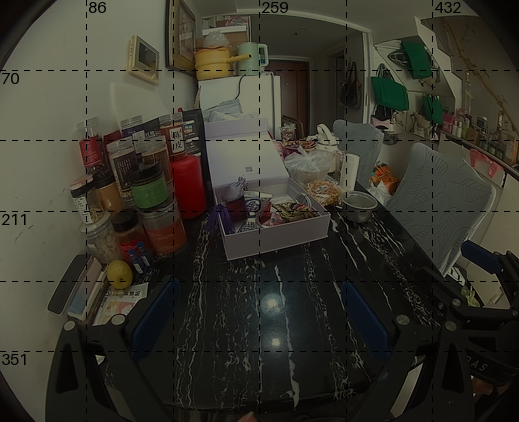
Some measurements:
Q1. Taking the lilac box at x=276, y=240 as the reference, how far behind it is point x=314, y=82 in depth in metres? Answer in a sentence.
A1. Relative to the lilac box at x=276, y=240, point x=314, y=82 is further back by 2.675 m.

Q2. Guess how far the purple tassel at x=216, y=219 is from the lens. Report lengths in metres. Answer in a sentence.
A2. The range from the camera to the purple tassel at x=216, y=219 is 0.408 m.

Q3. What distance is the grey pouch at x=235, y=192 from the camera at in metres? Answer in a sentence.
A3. From the viewpoint of this photo, the grey pouch at x=235, y=192 is 0.444 m away.

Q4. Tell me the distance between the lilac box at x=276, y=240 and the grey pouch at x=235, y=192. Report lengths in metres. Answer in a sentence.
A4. Taking depth into account, the lilac box at x=276, y=240 and the grey pouch at x=235, y=192 are 0.147 m apart.

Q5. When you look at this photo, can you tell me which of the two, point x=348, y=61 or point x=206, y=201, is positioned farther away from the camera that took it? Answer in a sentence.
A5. Comparing point x=206, y=201 and point x=348, y=61, the more distant object is point x=348, y=61.

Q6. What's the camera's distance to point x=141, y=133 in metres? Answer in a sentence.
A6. From where the picture was taken, point x=141, y=133 is about 0.379 m away.

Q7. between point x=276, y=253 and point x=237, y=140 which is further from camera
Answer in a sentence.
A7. Of point x=276, y=253 and point x=237, y=140, the camera is farther from point x=237, y=140.

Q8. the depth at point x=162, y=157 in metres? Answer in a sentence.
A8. Along the camera's viewing axis, point x=162, y=157 is 0.361 m out.

